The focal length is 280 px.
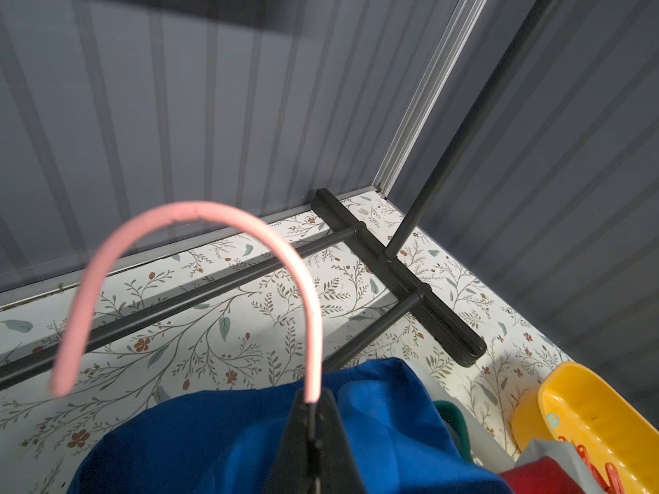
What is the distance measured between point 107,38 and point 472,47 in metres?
0.61

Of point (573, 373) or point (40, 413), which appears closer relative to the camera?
point (40, 413)

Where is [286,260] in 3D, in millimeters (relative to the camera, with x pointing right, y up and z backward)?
(-12, -4, -77)

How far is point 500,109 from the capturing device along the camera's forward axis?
552 millimetres

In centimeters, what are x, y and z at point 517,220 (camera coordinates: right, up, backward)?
(37.7, 5.1, -58.5)

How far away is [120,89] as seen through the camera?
0.875ft

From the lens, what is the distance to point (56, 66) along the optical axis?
225mm

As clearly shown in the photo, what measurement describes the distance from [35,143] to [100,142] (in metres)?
0.05

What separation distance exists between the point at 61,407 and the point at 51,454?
0.04 m

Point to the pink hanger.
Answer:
(201, 213)

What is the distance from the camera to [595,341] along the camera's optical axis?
1.814 feet

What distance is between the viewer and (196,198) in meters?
0.41

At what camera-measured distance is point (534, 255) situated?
0.58 m

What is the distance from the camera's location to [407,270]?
0.48m

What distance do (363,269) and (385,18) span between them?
0.38 meters

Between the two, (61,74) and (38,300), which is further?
(38,300)

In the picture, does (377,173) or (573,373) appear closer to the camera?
(573,373)

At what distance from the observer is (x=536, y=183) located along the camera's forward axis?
546 mm
